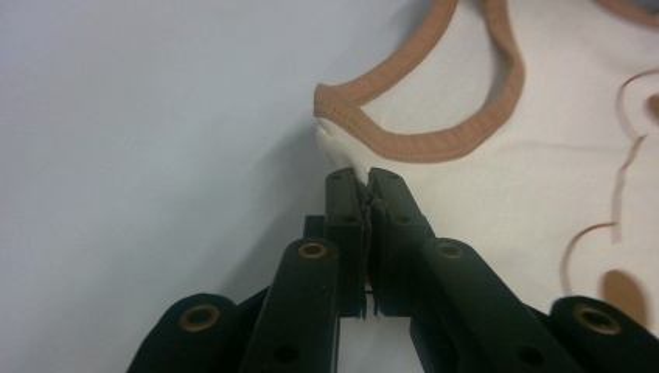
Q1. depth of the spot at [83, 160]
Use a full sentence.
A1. The distance from the camera to the spot at [83, 160] comes out to 14.8 cm.

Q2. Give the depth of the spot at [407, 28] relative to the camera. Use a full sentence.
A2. The estimated depth of the spot at [407, 28] from the camera is 19.3 cm.

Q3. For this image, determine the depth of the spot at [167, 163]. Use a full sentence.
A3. The spot at [167, 163] is at a depth of 14.9 cm.

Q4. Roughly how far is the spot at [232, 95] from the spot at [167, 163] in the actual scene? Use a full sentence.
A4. Going straight from the spot at [232, 95] to the spot at [167, 163] covers 4.6 cm.

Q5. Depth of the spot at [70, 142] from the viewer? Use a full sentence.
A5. The spot at [70, 142] sits 15.2 cm from the camera.

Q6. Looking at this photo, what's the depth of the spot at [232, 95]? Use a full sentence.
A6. The distance between the lens and the spot at [232, 95] is 16.6 cm.

